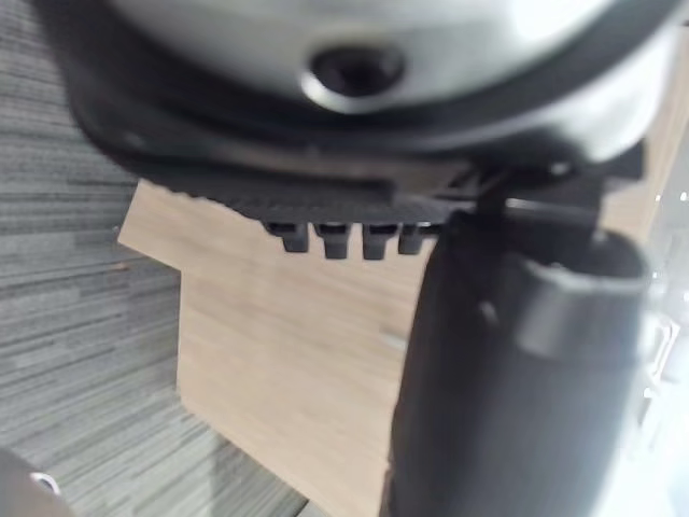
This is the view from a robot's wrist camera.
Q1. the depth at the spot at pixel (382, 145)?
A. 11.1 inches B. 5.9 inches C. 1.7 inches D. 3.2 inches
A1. C

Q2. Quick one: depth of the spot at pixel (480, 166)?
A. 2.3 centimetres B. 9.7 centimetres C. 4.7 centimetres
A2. C

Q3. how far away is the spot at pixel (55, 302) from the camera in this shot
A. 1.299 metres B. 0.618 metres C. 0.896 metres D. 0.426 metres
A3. B

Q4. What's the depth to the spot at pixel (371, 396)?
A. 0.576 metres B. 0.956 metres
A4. A

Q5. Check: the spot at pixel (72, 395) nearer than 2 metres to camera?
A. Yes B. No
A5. A

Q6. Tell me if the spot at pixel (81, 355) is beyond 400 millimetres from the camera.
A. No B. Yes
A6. B

